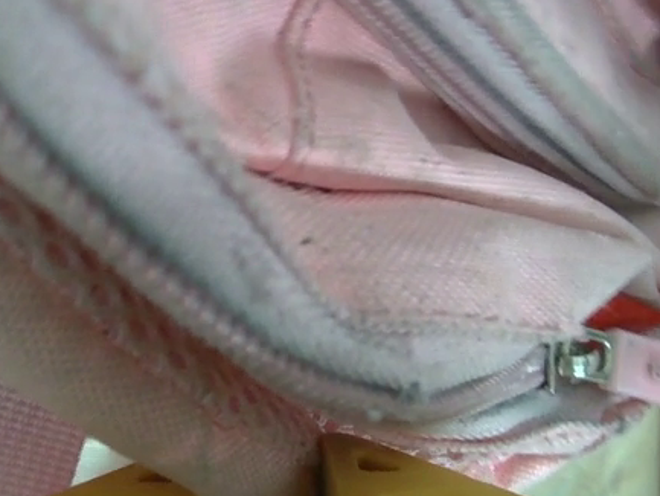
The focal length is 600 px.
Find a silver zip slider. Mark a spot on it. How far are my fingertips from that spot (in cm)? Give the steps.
Where the fingertips would meet: pixel (262, 463), depth ~ 9.4 cm
Silver zip slider: pixel (576, 360), depth ~ 9.7 cm
Ahead = object depth - fingertip depth = 9.7 - 9.4 = 0.3 cm
Right of the fingertips ~ 5.2 cm
Down from the fingertips ~ -1.6 cm
Straight-line distance = sqrt(ahead**2 + right**2 + down**2) = sqrt(0.3**2 + 5.2**2 + (-1.6)**2) = 5.4 cm
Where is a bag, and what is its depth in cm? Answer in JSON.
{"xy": [238, 167], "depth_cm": 6.7}
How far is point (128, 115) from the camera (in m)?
0.06
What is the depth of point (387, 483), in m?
0.07
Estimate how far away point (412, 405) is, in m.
0.08
